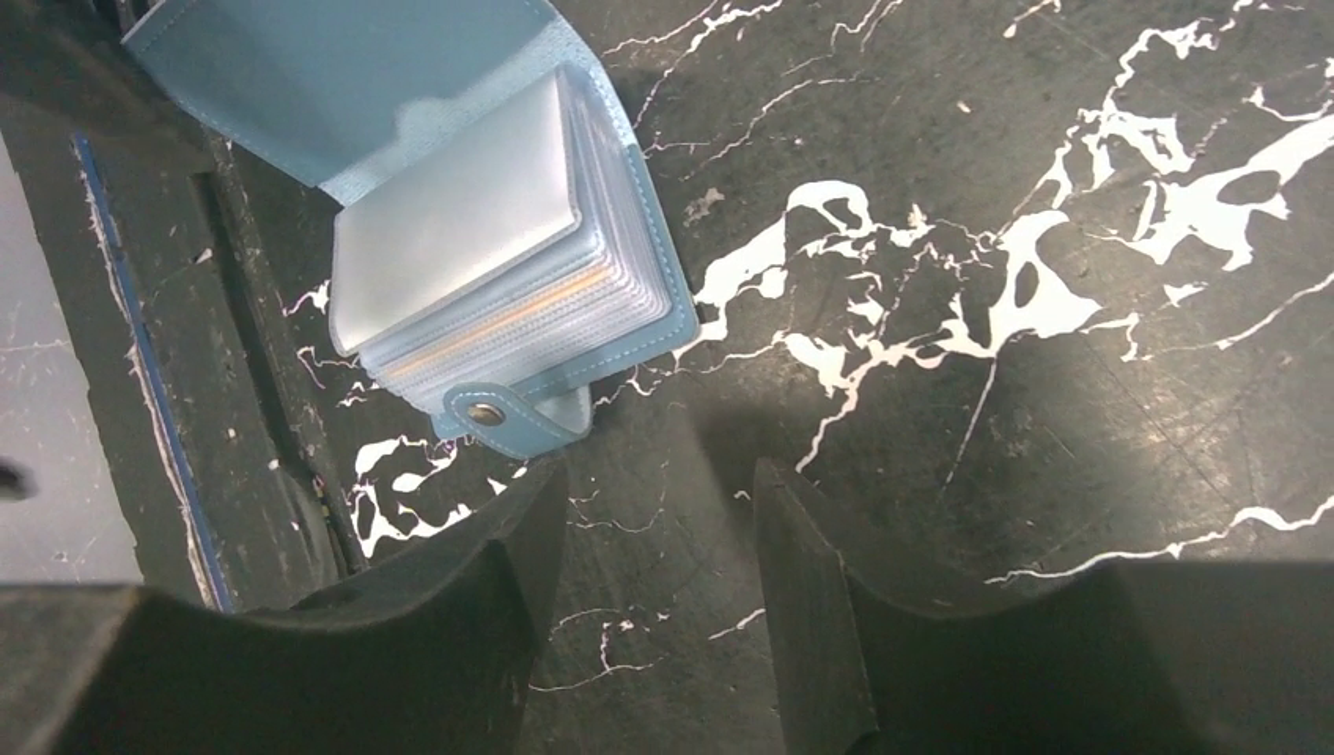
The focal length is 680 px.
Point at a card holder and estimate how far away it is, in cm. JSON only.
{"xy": [438, 110], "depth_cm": 19.1}
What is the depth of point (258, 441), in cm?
28.7
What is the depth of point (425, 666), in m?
0.063
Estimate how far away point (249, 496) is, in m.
0.292
